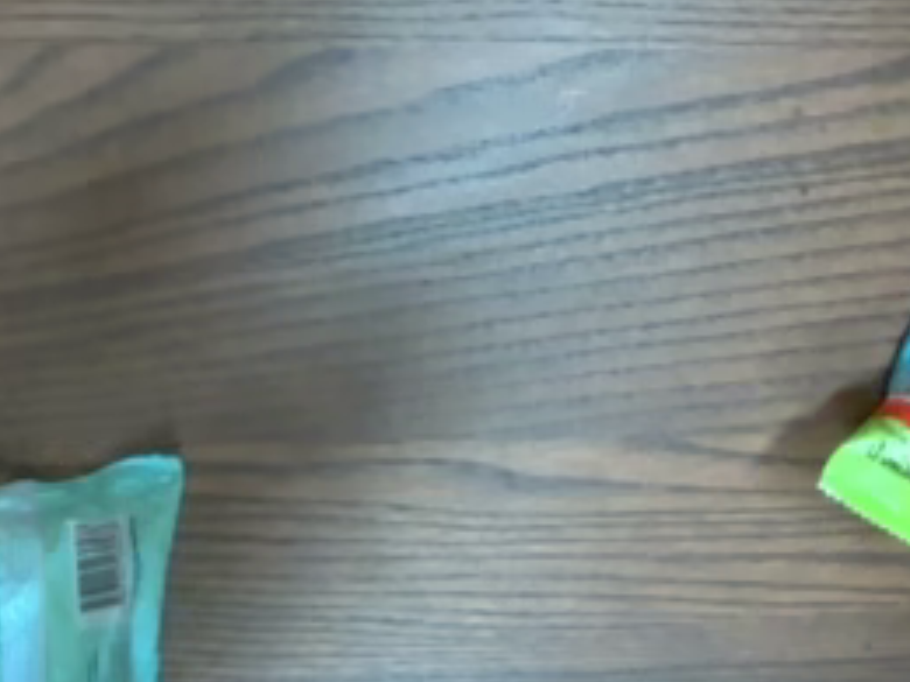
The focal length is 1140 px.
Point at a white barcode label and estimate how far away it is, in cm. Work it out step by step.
Pixel: (99, 540)
Edges: (101, 522), (101, 613)
Span in pixels = 613 − 522 = 91 px
Actual span ≈ 2.4 cm
Distance from the camera = focal length × actual span / span in pixels = 1140 × 2.4 / 91 = 30.1 cm
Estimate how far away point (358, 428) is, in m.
0.34
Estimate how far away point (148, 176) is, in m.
0.34
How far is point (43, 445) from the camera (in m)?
0.34
